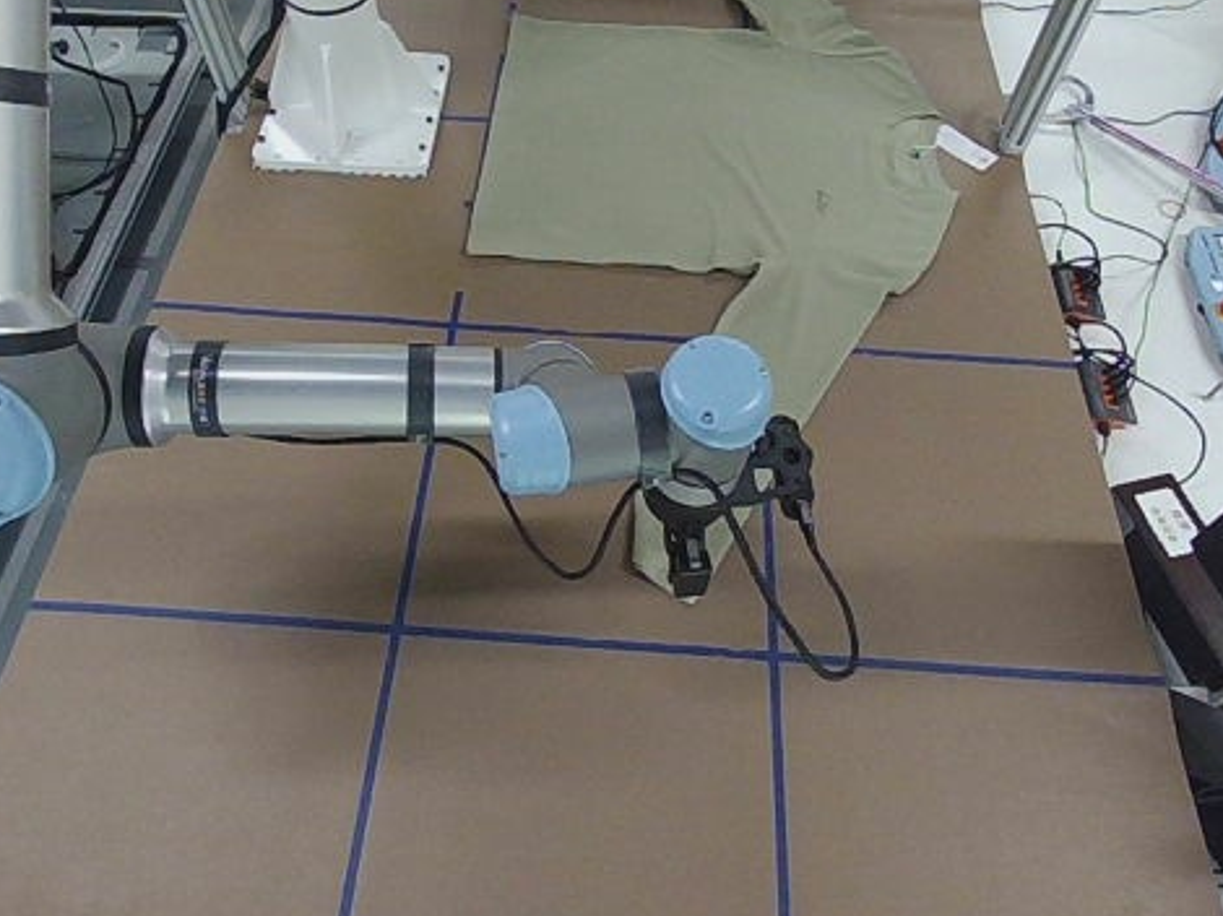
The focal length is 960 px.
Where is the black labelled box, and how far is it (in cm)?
(1203, 646), 106.5 cm
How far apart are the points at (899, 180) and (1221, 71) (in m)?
0.784
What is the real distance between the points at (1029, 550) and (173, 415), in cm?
89.6
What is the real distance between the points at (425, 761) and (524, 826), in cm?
11.5
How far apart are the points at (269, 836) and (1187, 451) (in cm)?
118.2
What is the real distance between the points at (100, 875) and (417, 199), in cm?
88.8
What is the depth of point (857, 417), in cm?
117.8
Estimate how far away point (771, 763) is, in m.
0.945
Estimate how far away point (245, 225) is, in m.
1.352
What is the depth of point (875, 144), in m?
1.446
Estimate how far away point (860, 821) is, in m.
0.914
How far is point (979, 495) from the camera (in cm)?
111.5
